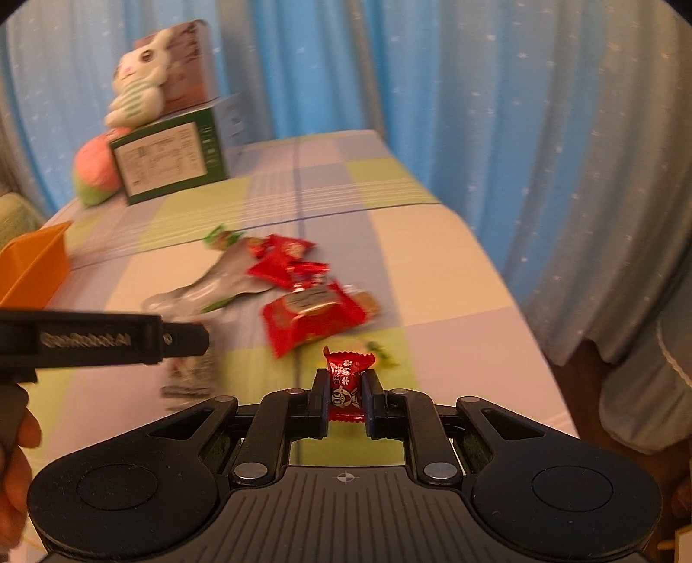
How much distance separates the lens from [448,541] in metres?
0.038

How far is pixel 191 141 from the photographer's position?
16.95 inches

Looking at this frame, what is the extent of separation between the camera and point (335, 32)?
1.805 feet

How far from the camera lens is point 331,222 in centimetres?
35.1

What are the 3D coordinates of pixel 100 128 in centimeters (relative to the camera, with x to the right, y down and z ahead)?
(-80.9, -56.4, 72.7)

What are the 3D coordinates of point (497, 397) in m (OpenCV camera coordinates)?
(0.097, 0.062, 0.185)

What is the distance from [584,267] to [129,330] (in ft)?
3.561

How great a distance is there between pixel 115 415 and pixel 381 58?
772mm

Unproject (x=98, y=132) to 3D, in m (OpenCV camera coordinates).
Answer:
(-0.829, -0.561, 0.742)

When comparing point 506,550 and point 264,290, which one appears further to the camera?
point 264,290

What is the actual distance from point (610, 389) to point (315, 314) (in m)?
1.224

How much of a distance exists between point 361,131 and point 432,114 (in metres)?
0.200

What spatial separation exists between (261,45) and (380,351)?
0.724 metres

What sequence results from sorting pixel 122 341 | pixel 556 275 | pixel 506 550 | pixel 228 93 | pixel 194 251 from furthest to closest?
1. pixel 556 275
2. pixel 228 93
3. pixel 194 251
4. pixel 122 341
5. pixel 506 550

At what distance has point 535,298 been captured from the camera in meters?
0.994

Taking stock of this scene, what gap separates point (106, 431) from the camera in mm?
178

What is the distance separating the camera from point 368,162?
484mm

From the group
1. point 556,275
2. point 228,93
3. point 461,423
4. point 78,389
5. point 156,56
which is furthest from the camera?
point 556,275

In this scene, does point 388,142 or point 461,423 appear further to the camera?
point 388,142

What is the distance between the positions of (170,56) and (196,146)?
0.233 m

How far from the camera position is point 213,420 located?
0.076 meters

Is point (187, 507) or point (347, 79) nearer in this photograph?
point (187, 507)

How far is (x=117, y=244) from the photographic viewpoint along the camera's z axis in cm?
37.2
